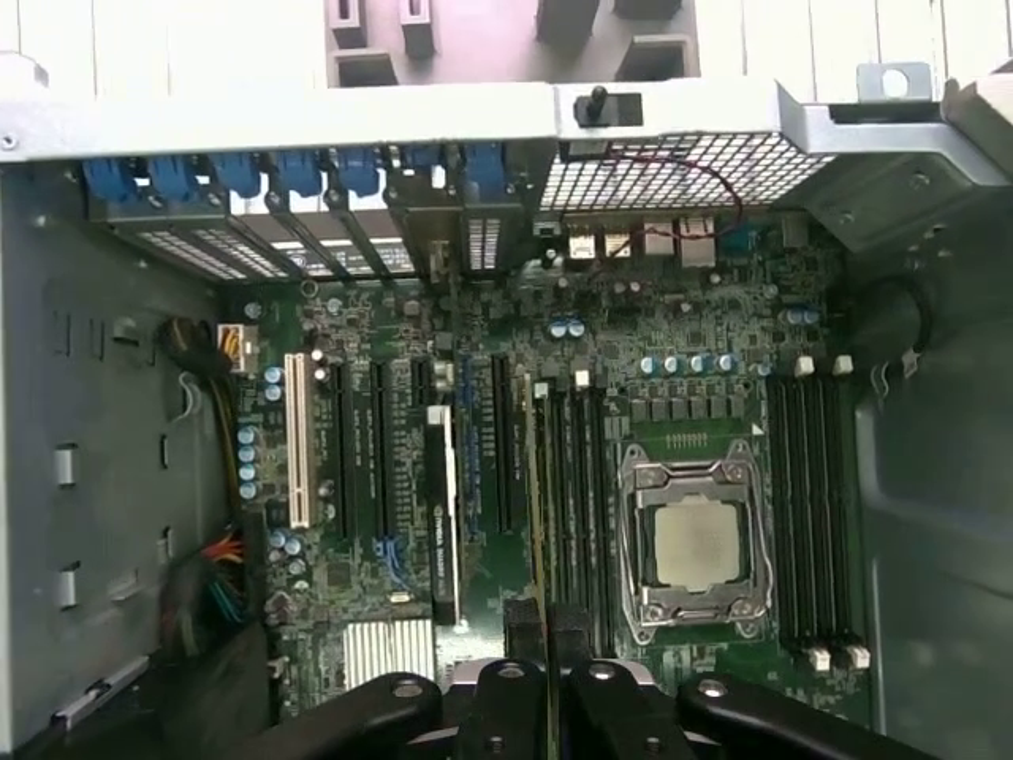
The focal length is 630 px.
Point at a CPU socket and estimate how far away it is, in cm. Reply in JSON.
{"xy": [694, 540], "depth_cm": 31.7}
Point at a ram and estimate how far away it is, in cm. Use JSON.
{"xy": [537, 509], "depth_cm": 31.7}
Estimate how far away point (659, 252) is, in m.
0.30
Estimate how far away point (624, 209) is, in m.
0.29
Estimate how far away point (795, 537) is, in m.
0.33
